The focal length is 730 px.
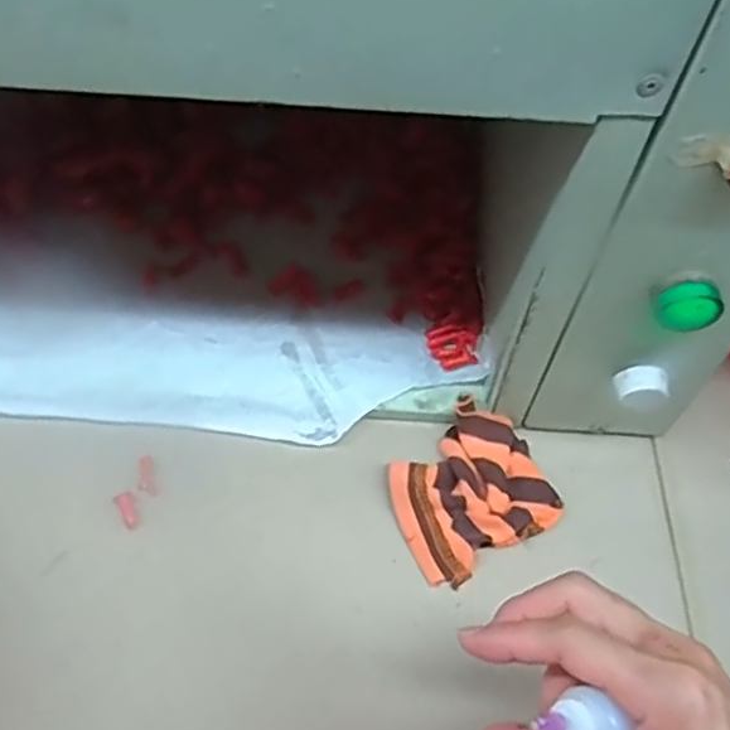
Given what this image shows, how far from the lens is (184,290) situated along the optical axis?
0.47 meters

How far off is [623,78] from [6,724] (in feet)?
1.25

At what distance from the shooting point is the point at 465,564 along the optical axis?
1.308 ft

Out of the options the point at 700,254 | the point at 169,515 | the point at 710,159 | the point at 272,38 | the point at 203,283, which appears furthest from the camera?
the point at 203,283

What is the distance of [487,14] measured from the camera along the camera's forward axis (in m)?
0.22

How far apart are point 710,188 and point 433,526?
222 mm

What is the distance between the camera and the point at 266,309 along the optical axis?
1.515 ft

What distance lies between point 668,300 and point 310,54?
18.6 centimetres

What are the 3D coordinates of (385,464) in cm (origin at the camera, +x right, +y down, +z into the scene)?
(1.1, 5.6, 42.6)

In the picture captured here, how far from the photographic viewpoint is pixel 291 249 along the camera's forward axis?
0.49 metres

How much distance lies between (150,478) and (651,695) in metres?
0.27

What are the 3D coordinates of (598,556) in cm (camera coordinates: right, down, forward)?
(12.6, 10.3, 41.1)

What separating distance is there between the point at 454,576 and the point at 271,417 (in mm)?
135

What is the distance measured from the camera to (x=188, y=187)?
503 millimetres

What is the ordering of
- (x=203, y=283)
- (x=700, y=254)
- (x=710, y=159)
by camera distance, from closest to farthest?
(x=710, y=159)
(x=700, y=254)
(x=203, y=283)

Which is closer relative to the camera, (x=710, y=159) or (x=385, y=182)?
(x=710, y=159)

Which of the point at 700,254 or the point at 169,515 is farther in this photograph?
the point at 169,515

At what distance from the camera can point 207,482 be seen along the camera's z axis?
421 mm

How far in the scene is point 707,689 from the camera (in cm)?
26.2

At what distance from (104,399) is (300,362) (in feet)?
0.39

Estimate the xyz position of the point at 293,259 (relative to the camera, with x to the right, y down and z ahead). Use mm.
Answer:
(-49, -73, 490)

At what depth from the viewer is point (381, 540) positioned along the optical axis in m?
0.41

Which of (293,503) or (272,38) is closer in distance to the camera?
(272,38)
